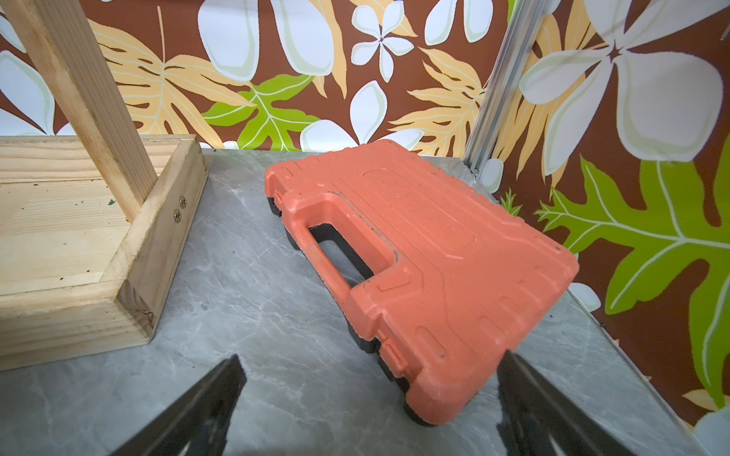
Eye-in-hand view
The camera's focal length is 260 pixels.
Need the closer of the spot at pixel <216, 212> and the orange case near <434, 257> to the camera. -> orange case near <434, 257>
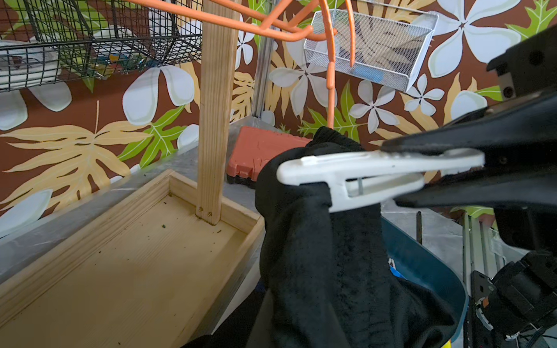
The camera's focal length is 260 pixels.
Need the closer of the white clothespin near <326, 168> and the spot at pixel <199, 283> to the camera. -> white clothespin near <326, 168>
